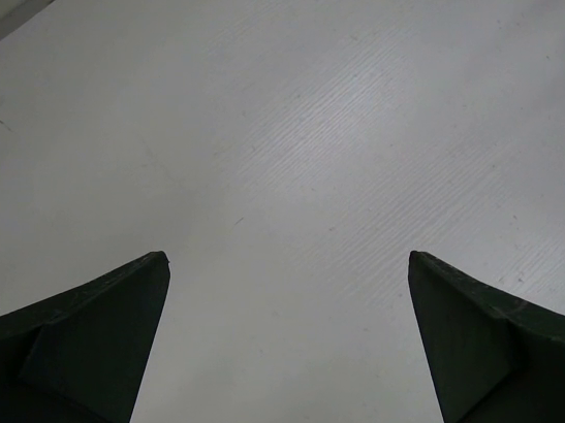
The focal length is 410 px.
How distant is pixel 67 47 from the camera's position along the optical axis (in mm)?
381

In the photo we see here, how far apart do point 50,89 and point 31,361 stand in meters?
0.368

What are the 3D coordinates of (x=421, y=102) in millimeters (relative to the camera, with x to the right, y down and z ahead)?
(131, -102, 374)

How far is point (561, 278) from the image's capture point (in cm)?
35.5

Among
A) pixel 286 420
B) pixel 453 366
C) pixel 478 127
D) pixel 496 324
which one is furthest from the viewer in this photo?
pixel 478 127

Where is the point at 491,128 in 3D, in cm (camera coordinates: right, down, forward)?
(19.7, -7.8, 37.1)

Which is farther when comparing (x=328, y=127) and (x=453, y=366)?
(x=328, y=127)

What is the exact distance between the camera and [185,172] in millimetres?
367

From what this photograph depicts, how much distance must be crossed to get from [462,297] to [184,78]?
342 mm

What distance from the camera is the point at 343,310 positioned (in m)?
0.353

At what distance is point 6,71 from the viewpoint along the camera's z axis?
0.379m

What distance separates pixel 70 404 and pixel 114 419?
24mm

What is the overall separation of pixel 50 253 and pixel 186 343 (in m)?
0.143

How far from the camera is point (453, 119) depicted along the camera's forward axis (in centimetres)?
37.2

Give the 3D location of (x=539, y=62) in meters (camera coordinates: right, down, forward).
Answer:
(0.249, -0.145, 0.378)

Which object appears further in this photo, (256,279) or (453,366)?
(256,279)

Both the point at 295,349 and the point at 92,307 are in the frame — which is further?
the point at 295,349

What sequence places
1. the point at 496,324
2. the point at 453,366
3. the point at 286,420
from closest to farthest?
the point at 496,324 < the point at 453,366 < the point at 286,420

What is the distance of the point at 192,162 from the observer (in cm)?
36.8

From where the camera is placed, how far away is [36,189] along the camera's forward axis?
36.6 cm

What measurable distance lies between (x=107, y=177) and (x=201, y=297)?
0.136m

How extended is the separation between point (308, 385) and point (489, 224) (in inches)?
8.58

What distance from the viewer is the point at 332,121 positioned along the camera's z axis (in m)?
0.372
